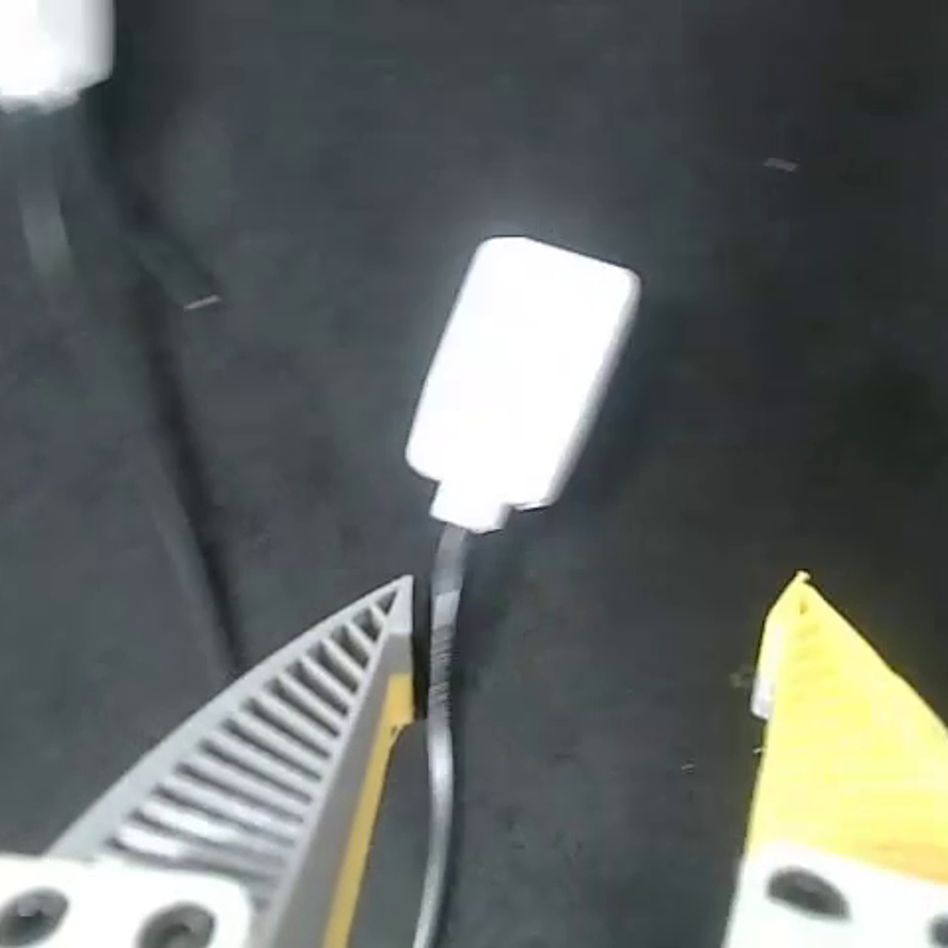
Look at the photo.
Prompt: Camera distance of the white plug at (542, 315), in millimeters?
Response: I'd say 173 millimeters.

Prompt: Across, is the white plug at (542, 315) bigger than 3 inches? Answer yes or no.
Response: No.

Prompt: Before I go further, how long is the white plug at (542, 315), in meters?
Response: About 0.058 meters.

